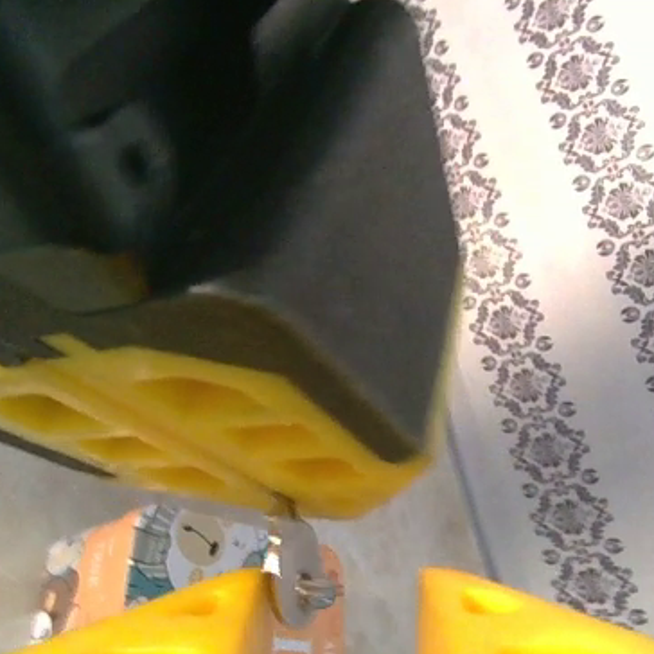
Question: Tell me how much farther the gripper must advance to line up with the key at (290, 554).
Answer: Looks like 0.6 cm.

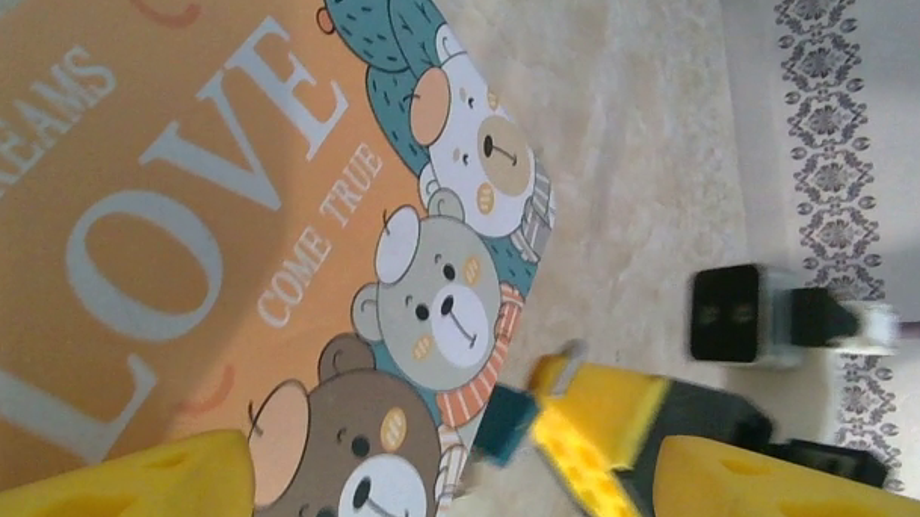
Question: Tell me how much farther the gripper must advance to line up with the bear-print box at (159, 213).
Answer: Looks like 2.2 cm.

